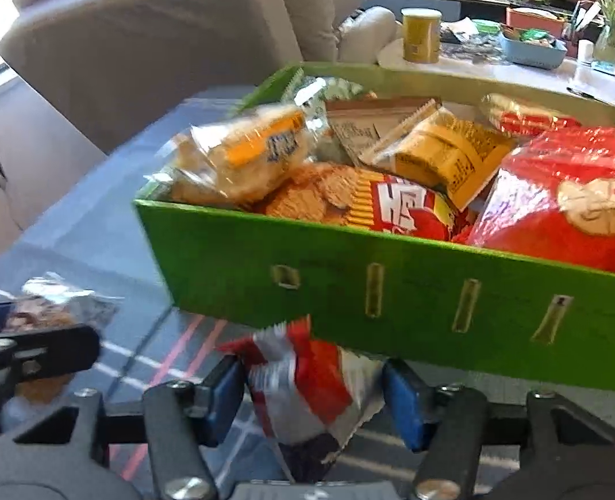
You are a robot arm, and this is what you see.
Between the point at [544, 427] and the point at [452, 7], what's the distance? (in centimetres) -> I get 238.6 centimetres.
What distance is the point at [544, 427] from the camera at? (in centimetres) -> About 6.9 centimetres from the camera.
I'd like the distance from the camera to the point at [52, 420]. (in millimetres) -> The point at [52, 420] sits about 71 millimetres away.
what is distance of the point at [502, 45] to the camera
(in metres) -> It's about 0.859 metres away.
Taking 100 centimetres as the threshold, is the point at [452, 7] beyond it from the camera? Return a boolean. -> True
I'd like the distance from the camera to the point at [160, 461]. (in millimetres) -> Depth: 63 millimetres.
